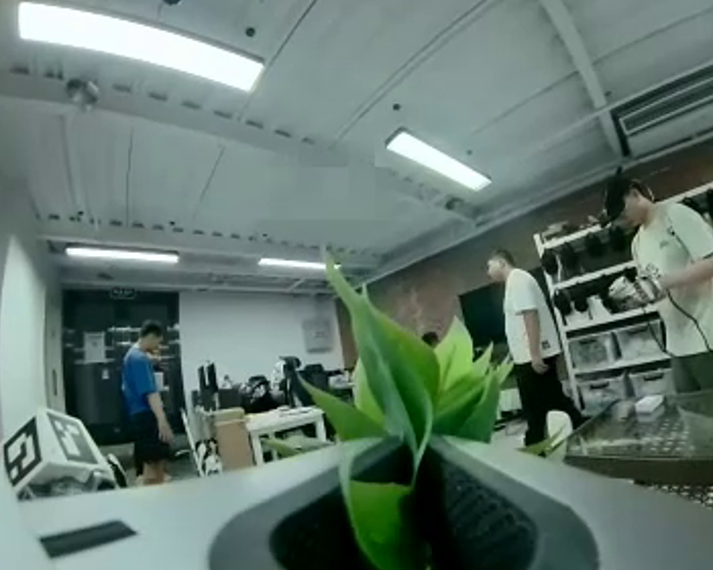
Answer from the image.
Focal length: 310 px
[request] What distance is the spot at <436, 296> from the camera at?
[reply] 4.6 m.
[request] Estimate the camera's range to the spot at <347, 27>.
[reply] 1.5 m.
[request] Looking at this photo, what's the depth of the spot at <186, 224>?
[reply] 3.5 m.
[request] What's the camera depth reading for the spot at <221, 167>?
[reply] 2.7 m.
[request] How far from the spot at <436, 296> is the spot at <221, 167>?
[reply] 3.3 m.
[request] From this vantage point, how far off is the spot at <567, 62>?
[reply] 1.6 m.
